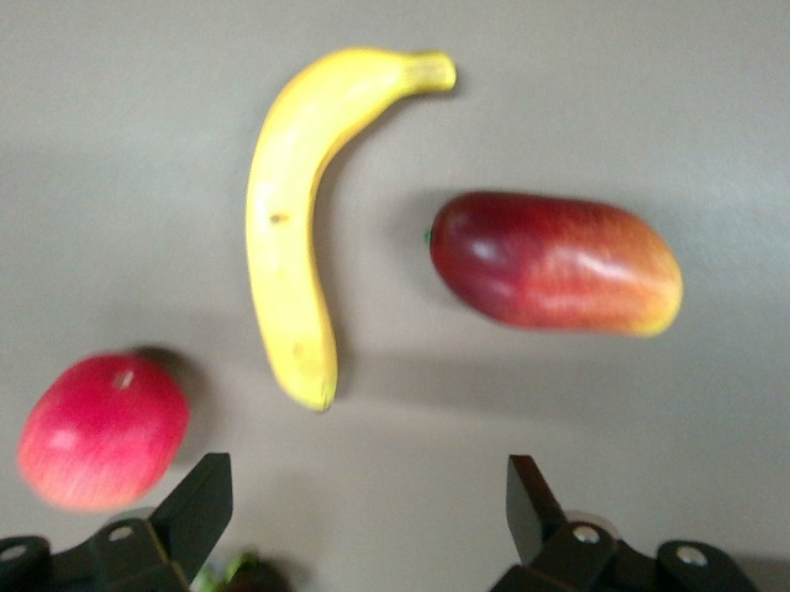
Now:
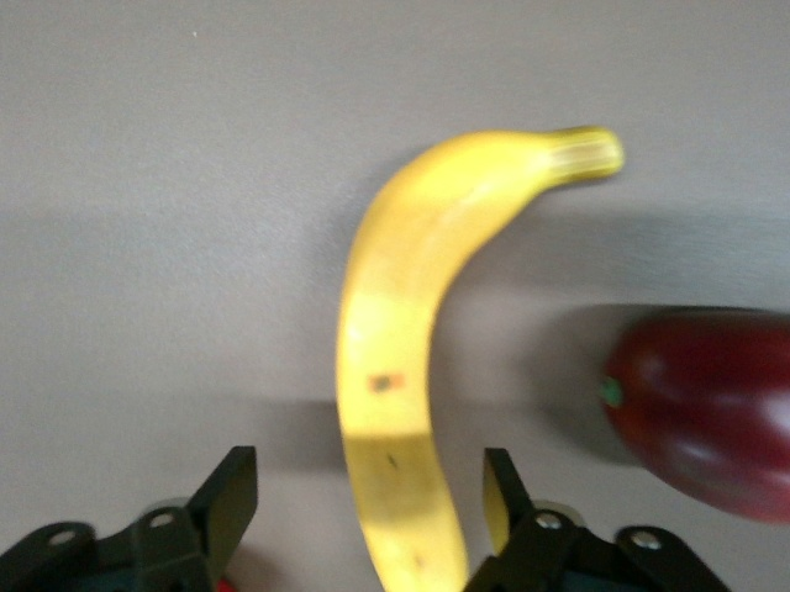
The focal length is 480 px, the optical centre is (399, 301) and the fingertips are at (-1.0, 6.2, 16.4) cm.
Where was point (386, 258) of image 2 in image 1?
[284, 133]
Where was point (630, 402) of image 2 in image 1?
[440, 244]
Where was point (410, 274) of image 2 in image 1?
[299, 145]
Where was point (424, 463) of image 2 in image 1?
[304, 276]
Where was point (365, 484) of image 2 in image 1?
[262, 293]
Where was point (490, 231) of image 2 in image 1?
[360, 123]
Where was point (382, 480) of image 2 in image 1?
[273, 289]
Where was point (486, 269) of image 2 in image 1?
[364, 160]
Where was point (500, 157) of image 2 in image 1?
[365, 67]
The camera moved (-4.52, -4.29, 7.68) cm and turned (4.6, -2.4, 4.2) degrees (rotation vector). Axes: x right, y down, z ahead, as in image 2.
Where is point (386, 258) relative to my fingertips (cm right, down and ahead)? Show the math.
Match in image 1: (284, 133)
Lens distortion: small
Without the rotation = (284, 133) rotated by (-4.6, 2.4, -4.2) degrees = (297, 184)
Parallax in x = 297 - 386 = -89 px
Pixels from centre = 297 - 399 = -102 px
Depth = (focal length * move right - pixels from centre * move ahead) / parallax = (480 * (-4.52) - (-102) * 7.68) / (-89) = (-2169.6 - (-783.36)) / (-89) = -1386.24 / (-89) = 15.6 cm
Right of the camera = (x - centre x) * depth / focal length = (386 - 399) * 15.6 / 480 = -0.4 cm
Down from the camera = (y - centre y) * depth / focal length = (258 - 301) * 15.6 / 480 = -1.4 cm
From the fingertips = (right, down, depth) - fingertips = (-0.4, -1.4, 15.6) - (-1.0, 6.2, 16.4) = (0.6, -7.6, -0.8) cm
Would closing now pinch that exact spot? no
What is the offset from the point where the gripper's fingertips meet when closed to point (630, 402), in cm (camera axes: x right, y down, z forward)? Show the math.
Match in image 1: (440, 244)
Lens distortion: small
Without the rotation = (440, 244) rotated by (-4.6, 2.4, -4.2) degrees = (457, 279)
Parallax in x = 457 - 630 = -173 px
Pixels from centre = 457 - 399 = 58 px
Depth = (focal length * move right - pixels from centre * move ahead) / parallax = (480 * (-4.52) - 58 * 7.68) / (-173) = (-2169.6 - 445.44) / (-173) = -2615.04 / (-173) = 15.1 cm
Right of the camera = (x - centre x) * depth / focal length = (630 - 399) * 15.1 / 480 = 7.3 cm
Down from the camera = (y - centre y) * depth / focal length = (402 - 301) * 15.1 / 480 = 3.2 cm
From the fingertips = (right, down, depth) - fingertips = (7.3, 3.2, 15.1) - (-1.0, 6.2, 16.4) = (8.3, -3.0, -1.3) cm
Would closing now pinch that exact spot? no
